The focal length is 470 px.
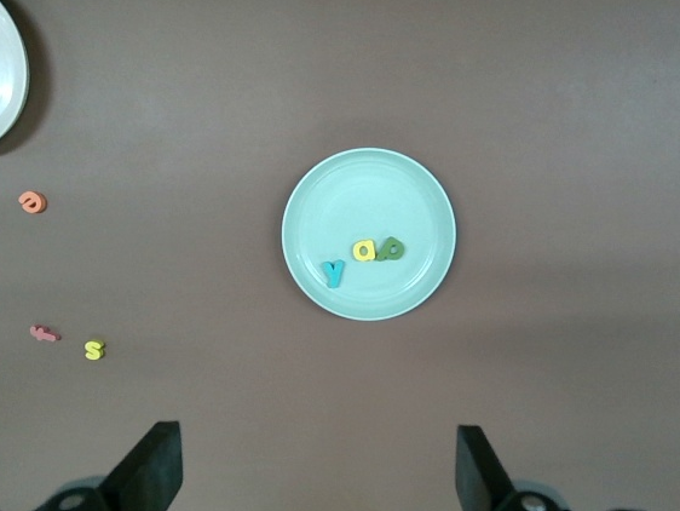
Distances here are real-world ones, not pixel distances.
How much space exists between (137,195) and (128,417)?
29.4 centimetres

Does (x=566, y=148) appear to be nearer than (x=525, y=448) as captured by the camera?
Yes

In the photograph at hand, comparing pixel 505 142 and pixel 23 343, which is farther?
pixel 23 343

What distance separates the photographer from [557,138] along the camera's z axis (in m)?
0.531

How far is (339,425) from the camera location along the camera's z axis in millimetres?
608

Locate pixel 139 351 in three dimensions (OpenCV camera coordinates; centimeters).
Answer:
(-25.7, 12.4, 60.5)

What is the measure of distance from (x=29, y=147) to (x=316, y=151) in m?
0.341

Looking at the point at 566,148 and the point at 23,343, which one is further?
the point at 23,343

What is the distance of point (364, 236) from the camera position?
557 mm

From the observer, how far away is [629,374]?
573 millimetres

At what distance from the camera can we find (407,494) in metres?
0.620

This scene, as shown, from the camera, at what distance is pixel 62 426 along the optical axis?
631mm

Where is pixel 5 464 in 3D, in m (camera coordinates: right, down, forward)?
(-0.459, 0.287, 0.645)

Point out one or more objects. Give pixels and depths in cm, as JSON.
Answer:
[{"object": "green plate", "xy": [363, 190], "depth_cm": 54.7}]

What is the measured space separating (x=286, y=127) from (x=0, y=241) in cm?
38.3

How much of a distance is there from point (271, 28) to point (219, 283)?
0.303 meters

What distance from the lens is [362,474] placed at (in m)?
0.618

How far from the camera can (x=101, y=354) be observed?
0.600m
